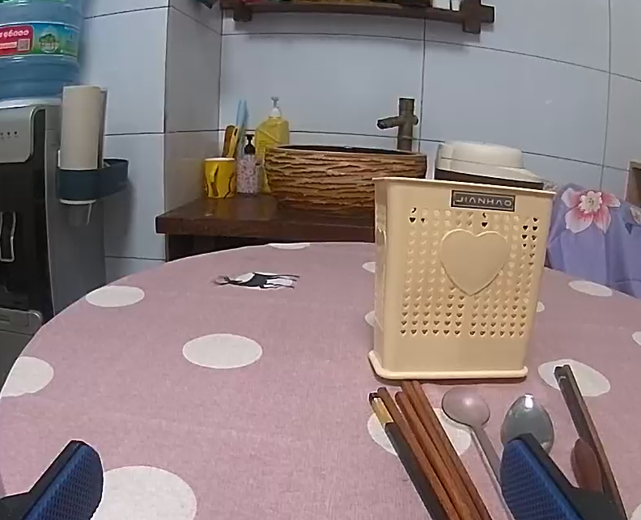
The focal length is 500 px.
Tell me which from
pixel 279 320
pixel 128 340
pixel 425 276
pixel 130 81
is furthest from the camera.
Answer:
pixel 130 81

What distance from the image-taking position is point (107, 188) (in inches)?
36.79

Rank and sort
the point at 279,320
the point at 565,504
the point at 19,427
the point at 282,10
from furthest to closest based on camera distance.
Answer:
the point at 282,10, the point at 279,320, the point at 19,427, the point at 565,504

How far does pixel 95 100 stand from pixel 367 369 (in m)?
0.757

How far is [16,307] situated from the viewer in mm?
893

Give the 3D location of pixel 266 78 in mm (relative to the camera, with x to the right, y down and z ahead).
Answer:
(-154, -536, 1392)

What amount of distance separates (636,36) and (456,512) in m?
1.608

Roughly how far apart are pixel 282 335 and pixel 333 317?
0.246ft

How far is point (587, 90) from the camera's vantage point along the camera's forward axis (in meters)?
1.301

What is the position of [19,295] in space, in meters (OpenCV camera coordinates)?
(-0.632, 0.064, 0.908)

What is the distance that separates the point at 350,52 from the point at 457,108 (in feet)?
1.135

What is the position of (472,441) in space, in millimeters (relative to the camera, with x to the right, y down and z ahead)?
(104, 122, 310)

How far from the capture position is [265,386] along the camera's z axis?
372mm

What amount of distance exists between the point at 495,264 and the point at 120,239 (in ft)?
3.219

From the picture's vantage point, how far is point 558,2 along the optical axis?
123.9cm

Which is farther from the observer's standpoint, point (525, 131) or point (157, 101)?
point (525, 131)

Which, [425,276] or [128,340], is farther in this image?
[128,340]

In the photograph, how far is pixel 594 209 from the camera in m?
0.939

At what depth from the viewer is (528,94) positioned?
4.356 ft

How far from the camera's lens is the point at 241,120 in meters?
1.384

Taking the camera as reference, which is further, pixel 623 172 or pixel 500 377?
pixel 623 172

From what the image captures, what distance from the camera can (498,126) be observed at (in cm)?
136.4

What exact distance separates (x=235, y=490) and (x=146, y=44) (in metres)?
1.036
